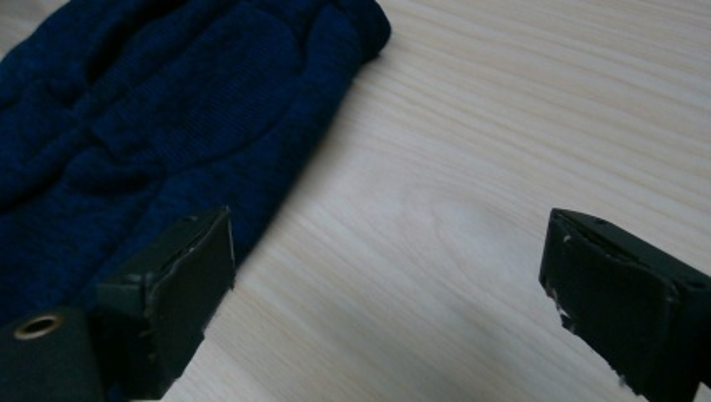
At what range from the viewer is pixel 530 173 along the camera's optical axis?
15.3 cm

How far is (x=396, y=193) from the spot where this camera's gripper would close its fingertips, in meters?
0.044

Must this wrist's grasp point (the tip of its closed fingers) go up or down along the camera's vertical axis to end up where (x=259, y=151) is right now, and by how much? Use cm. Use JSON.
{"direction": "up", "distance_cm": 2.9}

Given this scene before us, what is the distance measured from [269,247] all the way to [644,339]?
0.121 meters

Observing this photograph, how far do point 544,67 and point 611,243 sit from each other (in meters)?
0.140

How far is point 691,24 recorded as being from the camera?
0.606 feet

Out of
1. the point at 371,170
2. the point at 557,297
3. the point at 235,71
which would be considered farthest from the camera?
the point at 235,71

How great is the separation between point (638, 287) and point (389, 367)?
0.269ft

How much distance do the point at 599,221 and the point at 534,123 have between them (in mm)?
97

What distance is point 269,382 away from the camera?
0.124 metres

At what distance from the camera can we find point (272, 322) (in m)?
0.134

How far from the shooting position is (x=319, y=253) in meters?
0.145

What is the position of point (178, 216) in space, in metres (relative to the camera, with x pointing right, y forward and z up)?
(-0.076, 0.156, -0.007)

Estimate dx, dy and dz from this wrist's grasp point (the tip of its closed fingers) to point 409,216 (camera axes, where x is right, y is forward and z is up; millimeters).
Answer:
(14, 37, 0)

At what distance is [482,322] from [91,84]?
22.5 centimetres

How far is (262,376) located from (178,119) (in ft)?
0.418

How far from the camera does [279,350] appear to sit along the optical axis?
12.9 cm

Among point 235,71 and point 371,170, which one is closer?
point 371,170

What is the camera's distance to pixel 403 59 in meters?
0.193

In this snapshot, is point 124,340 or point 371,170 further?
point 371,170

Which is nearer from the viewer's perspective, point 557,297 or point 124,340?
point 124,340

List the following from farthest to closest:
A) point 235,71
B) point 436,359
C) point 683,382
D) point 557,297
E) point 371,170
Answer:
1. point 235,71
2. point 371,170
3. point 436,359
4. point 557,297
5. point 683,382

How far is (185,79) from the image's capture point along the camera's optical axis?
0.616 feet

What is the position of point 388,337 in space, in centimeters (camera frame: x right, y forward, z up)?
(1.2, 12.8, -4.8)

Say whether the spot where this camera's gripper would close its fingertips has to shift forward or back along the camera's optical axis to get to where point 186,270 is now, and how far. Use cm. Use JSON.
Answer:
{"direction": "back", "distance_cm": 4.2}

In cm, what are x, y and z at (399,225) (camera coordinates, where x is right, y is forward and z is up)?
(1.8, 14.8, -1.0)

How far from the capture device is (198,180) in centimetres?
16.3
